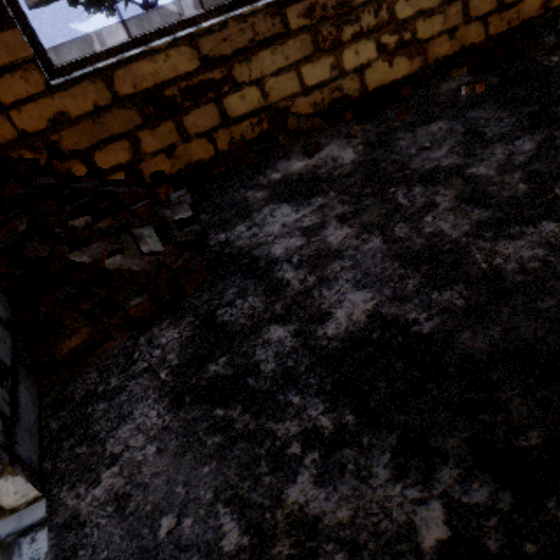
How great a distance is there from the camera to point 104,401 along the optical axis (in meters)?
3.31

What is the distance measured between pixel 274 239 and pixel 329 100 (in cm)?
235

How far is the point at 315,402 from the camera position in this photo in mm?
2763

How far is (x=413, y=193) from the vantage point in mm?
4101

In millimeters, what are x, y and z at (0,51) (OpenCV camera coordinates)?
(-2122, -1724, 4911)

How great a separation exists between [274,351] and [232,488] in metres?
0.89

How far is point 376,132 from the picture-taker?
5154 mm

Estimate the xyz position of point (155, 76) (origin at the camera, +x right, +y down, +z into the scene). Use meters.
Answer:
(-1.04, -1.73, 5.33)

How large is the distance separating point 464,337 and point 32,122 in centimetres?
414

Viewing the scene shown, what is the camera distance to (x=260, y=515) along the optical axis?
2.34 m

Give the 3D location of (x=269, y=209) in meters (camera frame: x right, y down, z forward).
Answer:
(-0.05, -0.53, 4.58)

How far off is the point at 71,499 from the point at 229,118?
3930 millimetres

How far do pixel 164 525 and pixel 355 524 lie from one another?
34.6 inches

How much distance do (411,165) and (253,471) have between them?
112 inches

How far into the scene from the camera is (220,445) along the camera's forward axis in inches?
108

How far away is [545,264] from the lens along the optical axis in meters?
3.04

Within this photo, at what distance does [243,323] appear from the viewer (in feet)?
11.4

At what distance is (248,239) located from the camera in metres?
4.31
